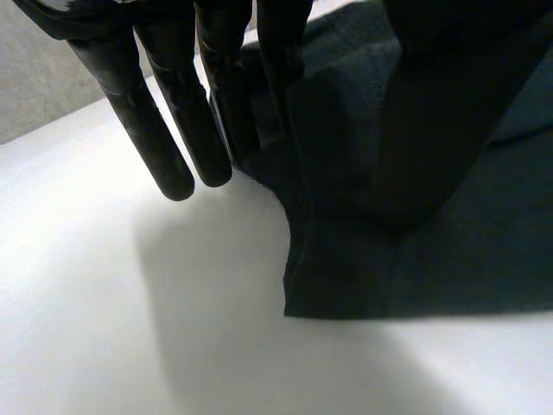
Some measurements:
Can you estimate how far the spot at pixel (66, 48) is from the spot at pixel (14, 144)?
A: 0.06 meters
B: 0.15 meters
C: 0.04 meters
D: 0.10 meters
B
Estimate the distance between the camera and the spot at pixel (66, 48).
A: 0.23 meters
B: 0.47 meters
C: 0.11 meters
B
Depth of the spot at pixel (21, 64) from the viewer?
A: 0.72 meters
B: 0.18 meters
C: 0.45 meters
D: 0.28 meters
C
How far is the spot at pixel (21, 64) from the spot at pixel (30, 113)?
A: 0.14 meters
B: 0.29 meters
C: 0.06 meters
C
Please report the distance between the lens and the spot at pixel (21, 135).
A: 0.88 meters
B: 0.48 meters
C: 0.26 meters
B
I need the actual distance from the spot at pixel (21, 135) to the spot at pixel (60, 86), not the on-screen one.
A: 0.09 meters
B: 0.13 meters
A
